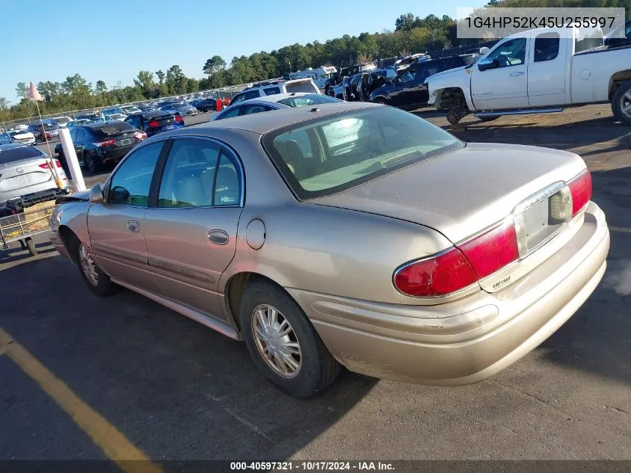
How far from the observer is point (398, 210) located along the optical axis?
2552 millimetres

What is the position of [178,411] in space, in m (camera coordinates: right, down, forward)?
(-0.87, 1.11, 3.31)

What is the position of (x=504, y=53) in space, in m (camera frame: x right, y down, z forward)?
(4.07, -3.95, 11.29)

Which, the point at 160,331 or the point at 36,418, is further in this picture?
the point at 160,331

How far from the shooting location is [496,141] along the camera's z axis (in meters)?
10.7

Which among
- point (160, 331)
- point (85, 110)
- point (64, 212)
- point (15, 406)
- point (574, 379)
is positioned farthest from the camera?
point (85, 110)

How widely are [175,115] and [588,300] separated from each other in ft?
65.4

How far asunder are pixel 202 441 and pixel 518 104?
10.4 m

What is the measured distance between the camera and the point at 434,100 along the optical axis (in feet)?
43.5

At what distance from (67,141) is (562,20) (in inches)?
455

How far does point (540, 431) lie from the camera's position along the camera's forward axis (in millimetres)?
2677

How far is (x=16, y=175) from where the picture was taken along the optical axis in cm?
897

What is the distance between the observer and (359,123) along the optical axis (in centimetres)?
372

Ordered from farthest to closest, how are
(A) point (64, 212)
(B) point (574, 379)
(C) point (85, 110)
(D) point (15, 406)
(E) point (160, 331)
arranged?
1. (C) point (85, 110)
2. (A) point (64, 212)
3. (E) point (160, 331)
4. (D) point (15, 406)
5. (B) point (574, 379)

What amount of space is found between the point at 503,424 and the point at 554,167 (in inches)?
57.6

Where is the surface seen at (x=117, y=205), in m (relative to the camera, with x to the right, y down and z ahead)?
(-1.68, -0.27, 4.44)

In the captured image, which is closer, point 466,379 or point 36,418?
point 466,379

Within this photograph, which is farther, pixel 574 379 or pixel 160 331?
pixel 160 331

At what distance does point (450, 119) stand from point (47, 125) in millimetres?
41194

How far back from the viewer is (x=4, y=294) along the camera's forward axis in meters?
6.08

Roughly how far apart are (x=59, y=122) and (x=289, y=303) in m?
51.6

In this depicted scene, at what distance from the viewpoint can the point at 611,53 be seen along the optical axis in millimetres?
9660

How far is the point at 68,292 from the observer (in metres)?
5.83
